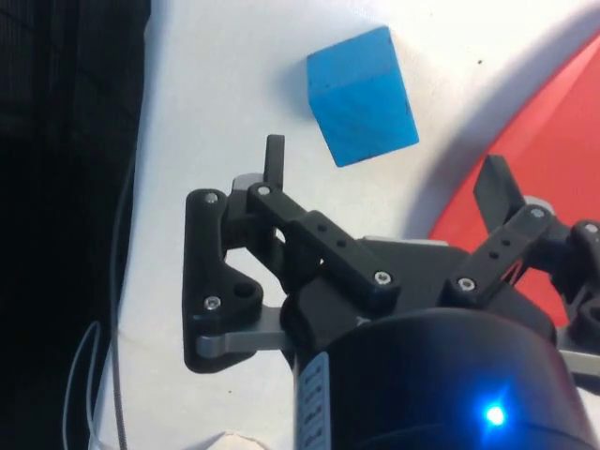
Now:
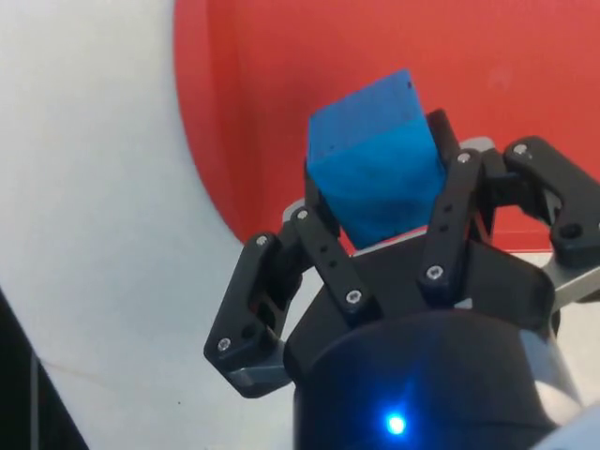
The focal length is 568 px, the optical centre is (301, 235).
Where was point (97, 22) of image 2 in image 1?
[421, 76]
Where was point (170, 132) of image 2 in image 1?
[408, 181]
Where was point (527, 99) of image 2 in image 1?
out of view
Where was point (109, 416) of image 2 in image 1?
[149, 390]
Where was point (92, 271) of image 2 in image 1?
[239, 269]
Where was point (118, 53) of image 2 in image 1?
[417, 107]
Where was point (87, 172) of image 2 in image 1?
[305, 190]
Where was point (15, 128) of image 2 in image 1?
[266, 134]
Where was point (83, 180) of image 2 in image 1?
[296, 195]
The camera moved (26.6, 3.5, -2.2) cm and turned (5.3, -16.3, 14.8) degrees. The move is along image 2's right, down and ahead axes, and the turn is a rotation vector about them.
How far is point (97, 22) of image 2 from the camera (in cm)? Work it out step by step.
Match in image 1: (421, 76)
Lens distortion: small
Without the rotation = (421, 76) rotated by (-5.3, 16.3, -14.8) degrees = (555, 70)
Parallax in x = 555 − 97 = 458 px
Pixels from centre = 555 − 301 = 254 px
Depth = (focal length × move right − pixels from centre × move ahead) ÷ parallax = (568 × 26.6 − 254 × (-2.2)) ÷ 458 = (15108.8 − (-558.8)) ÷ 458 = 15667.6 ÷ 458 = 34.2 cm
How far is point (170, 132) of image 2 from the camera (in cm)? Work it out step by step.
Match in image 1: (408, 181)
Lens distortion: small
Without the rotation = (408, 181) rotated by (-5.3, 16.3, -14.8) degrees = (574, 181)
Parallax in x = 574 − 170 = 404 px
Pixels from centre = 574 − 301 = 273 px
Depth = (focal length × move right − pixels from centre × move ahead) ÷ parallax = (568 × 26.6 − 273 × (-2.2)) ÷ 404 = (15108.8 − (-600.6)) ÷ 404 = 15709.4 ÷ 404 = 38.9 cm
